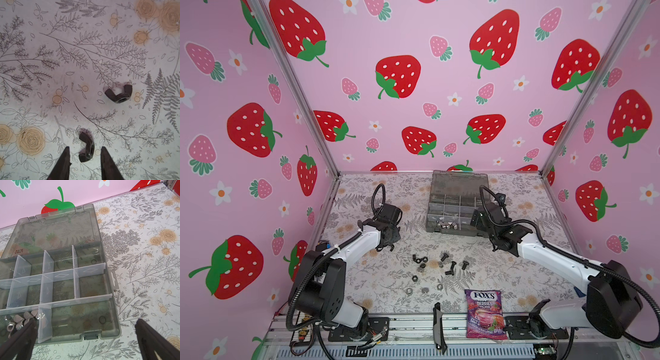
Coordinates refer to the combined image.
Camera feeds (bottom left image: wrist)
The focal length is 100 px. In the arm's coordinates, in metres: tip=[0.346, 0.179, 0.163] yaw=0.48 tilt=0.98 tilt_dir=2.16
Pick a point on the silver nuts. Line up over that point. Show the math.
Silver nuts: at (19, 324)
Spot straight below the gripper: (96, 326)
Gap right in the picture ≈ -0.173 m
Gap up in the picture ≈ 0.004 m
Picture right, in the arm's axes = (cos(yaw), sin(yaw)) = (cos(0.48), sin(0.48)) = (0.887, 0.462)
Picture up, in the arm's axes = (-sin(yaw), cos(yaw)) = (-0.462, 0.887)
Move = gap right × picture right + gap up × picture up = -0.173 × (0.887, 0.462) + 0.004 × (-0.462, 0.887) = (-0.155, -0.076) m
Target = tip + move = (0.346, 0.179) + (-0.155, -0.076) = (0.191, 0.103) m
Distance to move = √((-0.155)² + (-0.076)²) = 0.173 m
Lined up before moving (within 0.02 m)? 0.173 ≥ 0.02, so no
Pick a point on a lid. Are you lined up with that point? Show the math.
Lid: at (56, 226)
Spot straight below the gripper: (96, 326)
Gap right in the picture ≈ -0.132 m
Gap up in the picture ≈ 0.305 m
Picture right, in the arm's axes = (cos(yaw), sin(yaw)) = (cos(0.48), sin(0.48)) = (0.887, 0.462)
Picture up, in the arm's axes = (-sin(yaw), cos(yaw)) = (-0.462, 0.887)
Move = gap right × picture right + gap up × picture up = -0.132 × (0.887, 0.462) + 0.305 × (-0.462, 0.887) = (-0.258, 0.210) m
Target = tip + move = (0.346, 0.179) + (-0.258, 0.210) = (0.088, 0.389) m
Distance to move = √((-0.258)² + 0.210²) = 0.333 m
Lined up (within 0.02 m)? 0.333 ≥ 0.02, so no
